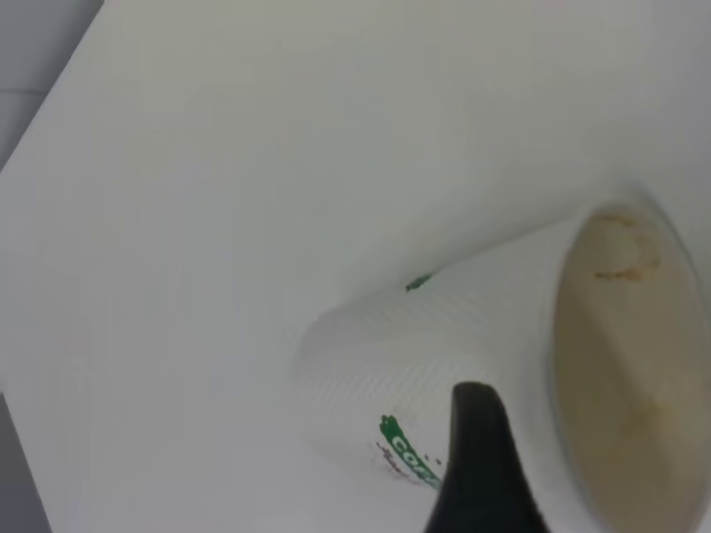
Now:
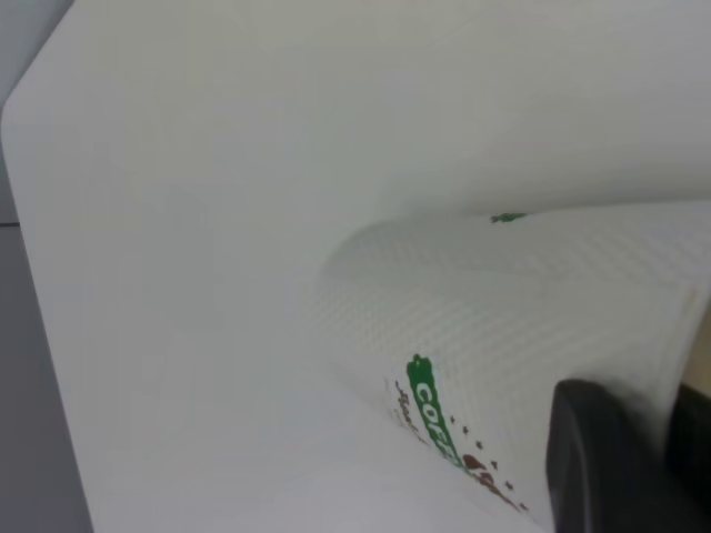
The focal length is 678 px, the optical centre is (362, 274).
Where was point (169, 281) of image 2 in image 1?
[127, 375]
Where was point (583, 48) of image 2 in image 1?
[410, 152]
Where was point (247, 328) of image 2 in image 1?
[198, 404]
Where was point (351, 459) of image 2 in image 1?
[298, 500]
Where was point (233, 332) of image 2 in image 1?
[187, 410]
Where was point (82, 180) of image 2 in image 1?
[41, 298]
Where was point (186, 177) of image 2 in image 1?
[130, 283]
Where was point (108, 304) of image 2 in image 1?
[76, 405]
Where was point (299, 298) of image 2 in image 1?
[237, 371]
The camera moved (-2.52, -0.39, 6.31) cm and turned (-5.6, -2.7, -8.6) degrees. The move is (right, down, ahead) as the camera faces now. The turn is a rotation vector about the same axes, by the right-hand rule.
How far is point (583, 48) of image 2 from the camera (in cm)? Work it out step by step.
In image 1: (410, 152)
Lens distortion: small
Corrected for the turn = (410, 152) rotated by (5.6, 2.7, 8.6) degrees = (467, 93)
Shift in x = 467 - 583 = -116 px
Pixels from centre = 467 - 362 = 105 px
Depth = (focal length * move right - pixels from centre * move ahead) / shift = (678 * (-2.52) - 105 * 6.31) / (-116) = (-1708.56 - 662.55) / (-116) = -2371.11 / (-116) = 20.4 cm
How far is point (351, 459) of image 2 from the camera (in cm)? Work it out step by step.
In image 1: (298, 500)
Lens distortion: small
Corrected for the turn = (298, 500) rotated by (5.6, 2.7, 8.6) degrees = (304, 419)
Shift in x = 304 - 351 = -47 px
Pixels from centre = 304 - 362 = -58 px
Depth = (focal length * move right - pixels from centre * move ahead) / shift = (678 * (-2.52) - (-58) * 6.31) / (-47) = (-1708.56 - (-365.98)) / (-47) = -1342.58 / (-47) = 28.6 cm
